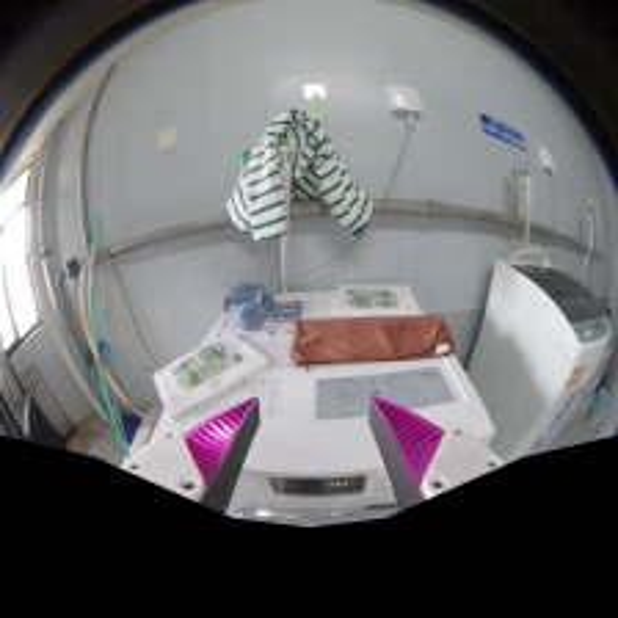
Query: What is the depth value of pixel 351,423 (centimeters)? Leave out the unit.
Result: 34.0
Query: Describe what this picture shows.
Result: An open gripper with pink-purple ribbed fingers faces a white machine with a folded brown cloth, a bundled blue cloth and white boxes on top, while a striped garment hangs near the grey wall and another white washing machine stands to the right.
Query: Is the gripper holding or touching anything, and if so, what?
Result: Nothing, it's empty
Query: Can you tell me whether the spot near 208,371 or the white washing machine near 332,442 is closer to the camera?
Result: white washing machine
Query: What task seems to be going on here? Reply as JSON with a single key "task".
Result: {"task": "handling or tidying cloth items on top of a washing machine"}
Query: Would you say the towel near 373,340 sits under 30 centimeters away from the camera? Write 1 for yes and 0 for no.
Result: 0
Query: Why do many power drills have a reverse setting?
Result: It lets the drill turn the other way so it can remove screws or back out a stuck bit.
